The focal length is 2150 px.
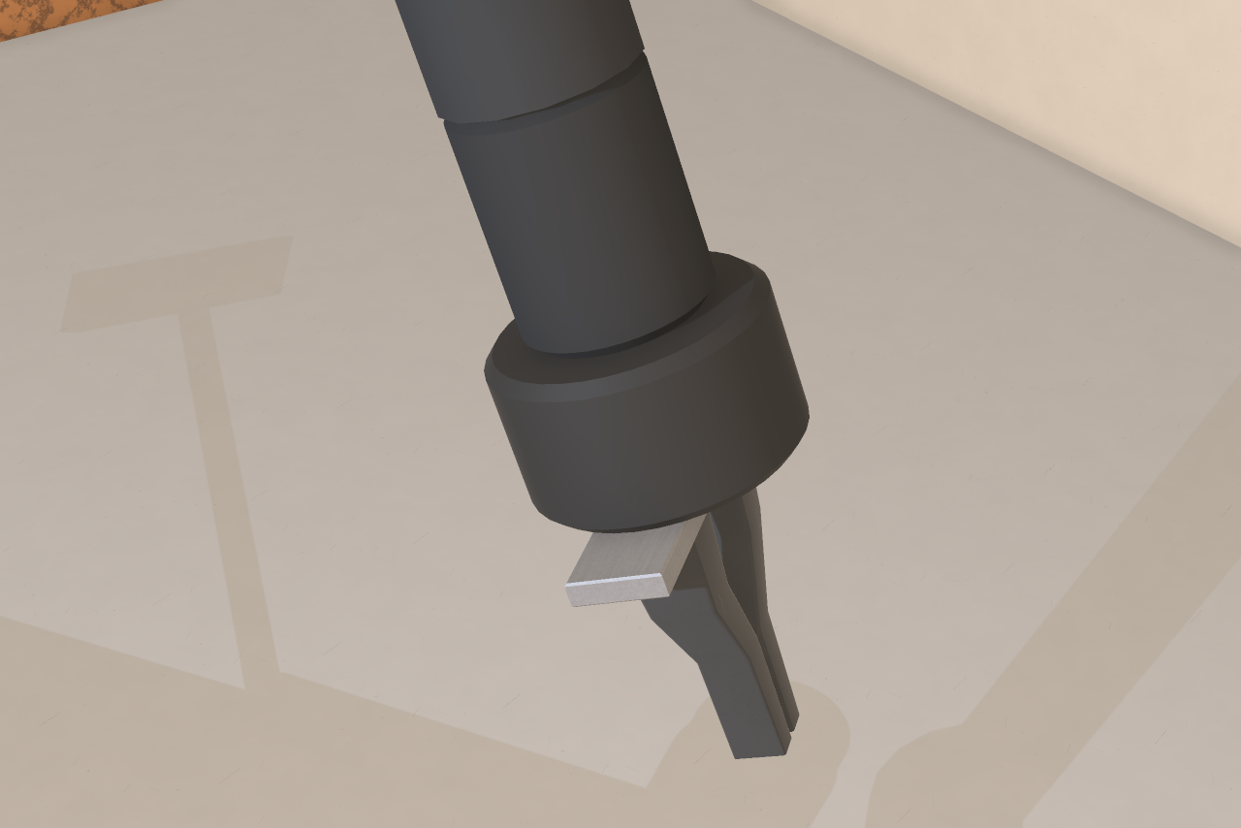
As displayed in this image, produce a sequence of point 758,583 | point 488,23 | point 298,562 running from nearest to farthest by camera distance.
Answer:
point 488,23 < point 758,583 < point 298,562

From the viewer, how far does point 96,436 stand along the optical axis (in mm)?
2907

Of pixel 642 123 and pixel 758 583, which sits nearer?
pixel 642 123

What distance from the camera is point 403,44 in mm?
3971

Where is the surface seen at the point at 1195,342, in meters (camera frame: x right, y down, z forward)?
(0.842, -0.104, 3.150)

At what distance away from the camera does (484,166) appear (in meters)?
0.44

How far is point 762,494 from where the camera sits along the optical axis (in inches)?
111.04

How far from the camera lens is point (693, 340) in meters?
0.45

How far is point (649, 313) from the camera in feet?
1.47

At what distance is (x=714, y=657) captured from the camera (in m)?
0.50

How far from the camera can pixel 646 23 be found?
4.06m

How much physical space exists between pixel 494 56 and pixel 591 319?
0.06 m

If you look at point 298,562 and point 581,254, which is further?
point 298,562

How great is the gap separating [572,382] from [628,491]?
26 mm

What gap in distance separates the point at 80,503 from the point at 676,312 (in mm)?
2440

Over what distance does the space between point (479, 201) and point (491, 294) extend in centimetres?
279.5

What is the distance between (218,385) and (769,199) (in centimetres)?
98.6

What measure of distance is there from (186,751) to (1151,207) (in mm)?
1874

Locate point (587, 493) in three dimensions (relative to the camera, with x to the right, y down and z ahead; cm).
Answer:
(-0.7, 1.7, 45.7)

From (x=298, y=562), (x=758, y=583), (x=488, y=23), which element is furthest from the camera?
(x=298, y=562)

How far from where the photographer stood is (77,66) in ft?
12.70

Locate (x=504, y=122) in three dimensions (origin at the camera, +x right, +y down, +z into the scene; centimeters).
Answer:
(-2.3, -5.8, 43.1)
